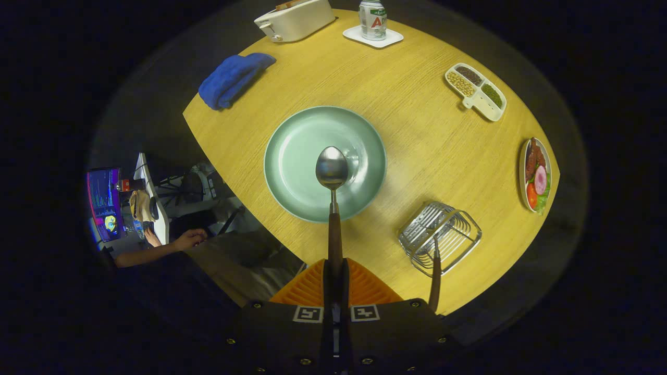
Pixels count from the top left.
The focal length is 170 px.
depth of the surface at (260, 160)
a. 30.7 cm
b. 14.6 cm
a
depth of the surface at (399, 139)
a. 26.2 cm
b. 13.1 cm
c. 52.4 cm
a
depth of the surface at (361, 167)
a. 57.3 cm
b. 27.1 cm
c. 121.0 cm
b
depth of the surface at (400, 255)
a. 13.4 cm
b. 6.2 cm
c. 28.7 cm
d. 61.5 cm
c
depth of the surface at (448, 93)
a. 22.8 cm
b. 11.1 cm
a
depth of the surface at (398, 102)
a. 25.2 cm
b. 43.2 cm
a
